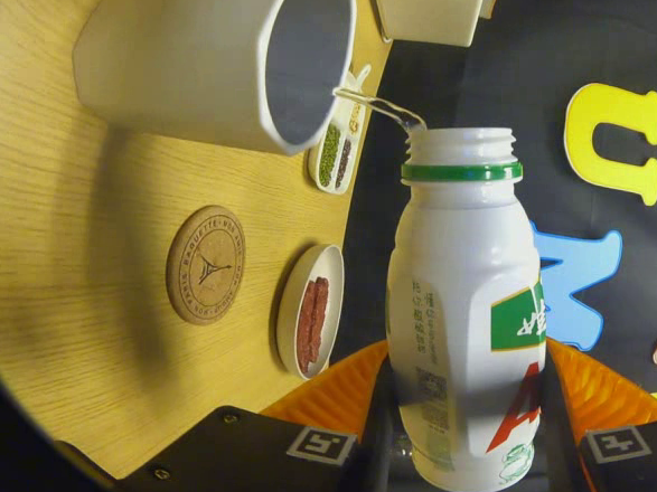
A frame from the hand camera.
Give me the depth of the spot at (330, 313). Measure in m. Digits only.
0.516
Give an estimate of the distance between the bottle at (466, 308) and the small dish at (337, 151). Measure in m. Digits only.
0.380
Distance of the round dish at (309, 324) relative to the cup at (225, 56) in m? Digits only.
0.386
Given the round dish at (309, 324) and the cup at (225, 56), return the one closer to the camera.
cup
